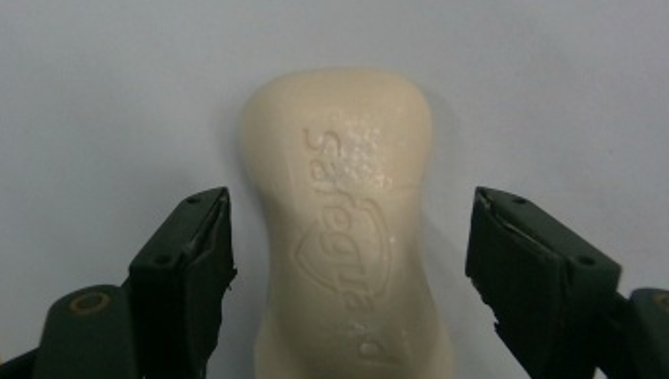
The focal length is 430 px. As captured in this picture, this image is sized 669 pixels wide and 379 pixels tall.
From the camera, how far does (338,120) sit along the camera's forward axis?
10.3cm

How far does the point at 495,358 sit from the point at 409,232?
0.201ft

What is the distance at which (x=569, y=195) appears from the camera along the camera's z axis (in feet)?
0.453

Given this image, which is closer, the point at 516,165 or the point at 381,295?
the point at 381,295

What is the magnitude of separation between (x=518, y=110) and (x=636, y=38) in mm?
45

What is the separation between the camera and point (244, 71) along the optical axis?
0.437 feet

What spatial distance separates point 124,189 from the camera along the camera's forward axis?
129mm

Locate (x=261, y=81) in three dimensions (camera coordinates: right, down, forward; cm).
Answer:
(-2.3, -3.4, 13.3)

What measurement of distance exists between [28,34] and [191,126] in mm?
59

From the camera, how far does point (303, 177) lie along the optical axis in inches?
3.97

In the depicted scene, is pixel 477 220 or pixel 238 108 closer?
pixel 477 220

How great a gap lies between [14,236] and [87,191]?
0.086 feet

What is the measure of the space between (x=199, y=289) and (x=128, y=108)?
8.3 centimetres

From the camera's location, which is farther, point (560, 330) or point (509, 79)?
point (509, 79)

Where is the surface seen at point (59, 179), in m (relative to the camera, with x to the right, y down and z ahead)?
(-0.085, -0.003, 0.128)

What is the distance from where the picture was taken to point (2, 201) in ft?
0.415

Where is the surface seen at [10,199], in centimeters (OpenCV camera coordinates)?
(-10.0, 0.3, 12.7)

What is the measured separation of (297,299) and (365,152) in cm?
3.9

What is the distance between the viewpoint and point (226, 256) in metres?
0.092

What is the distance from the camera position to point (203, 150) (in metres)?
0.131

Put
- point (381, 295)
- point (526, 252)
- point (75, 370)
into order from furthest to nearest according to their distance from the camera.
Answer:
point (381, 295) → point (526, 252) → point (75, 370)

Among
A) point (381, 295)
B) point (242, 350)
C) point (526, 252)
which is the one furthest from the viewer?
point (242, 350)

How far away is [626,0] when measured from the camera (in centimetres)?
14.1
